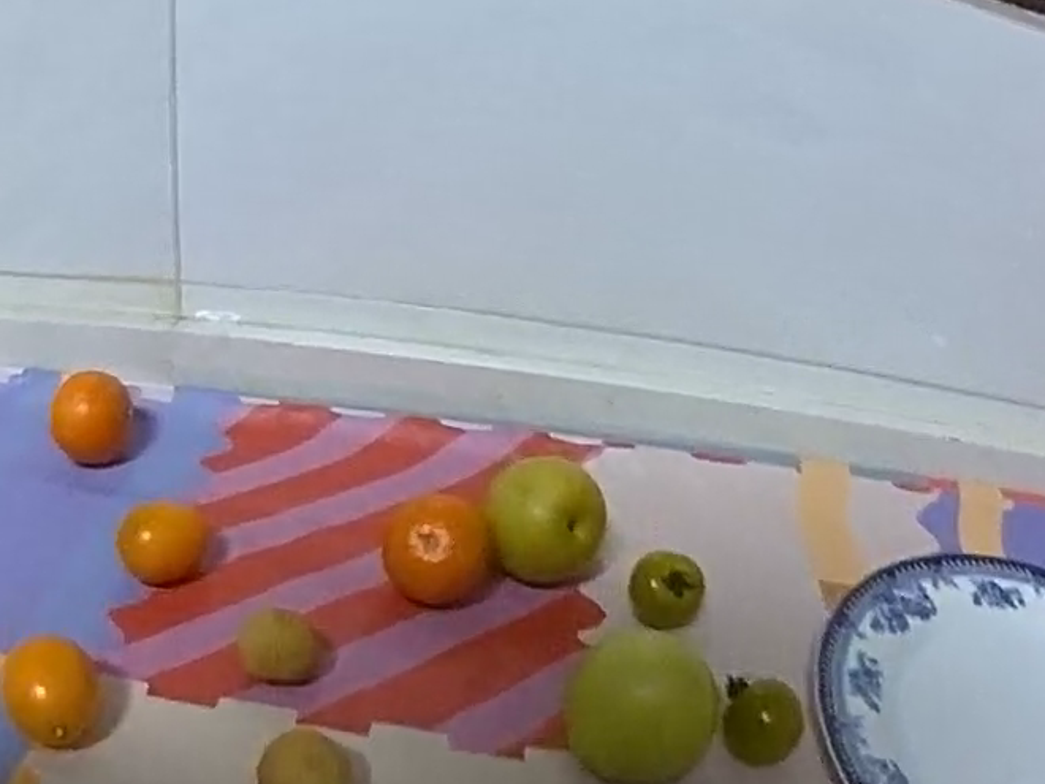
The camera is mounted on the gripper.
> left or right: which way does the larger apple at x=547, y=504 go to reach the smaller yellow fruit at x=309, y=783?
Left
> To get to the larger apple, what vertical direction in the photo does the smaller yellow fruit at x=309, y=783 need to move in?
Up
> Is the larger apple too wide to fit in the gripper, which opens to 9 cm?
No
